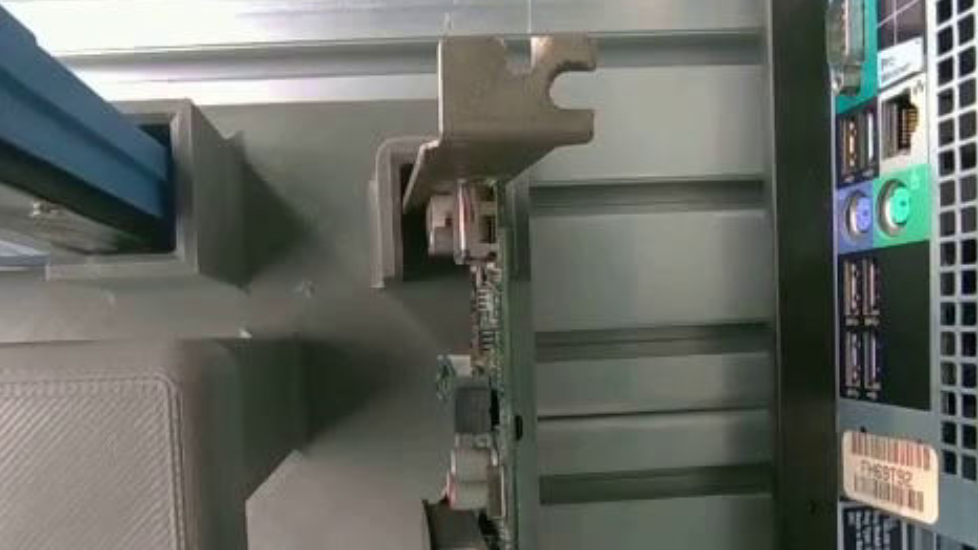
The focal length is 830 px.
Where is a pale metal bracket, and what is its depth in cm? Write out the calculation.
Position in the image: (504, 97)
Endpoints: (439, 122), (592, 122)
Size in pixels = 592 − 439 = 153 px
Physical size ≈ 1.9 cm
Depth = focal length × physical size ÷ size in pixels = 830 × 1.9 ÷ 153 = 10.3 cm
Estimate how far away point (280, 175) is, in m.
0.22
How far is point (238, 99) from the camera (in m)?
0.22
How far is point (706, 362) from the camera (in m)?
0.23
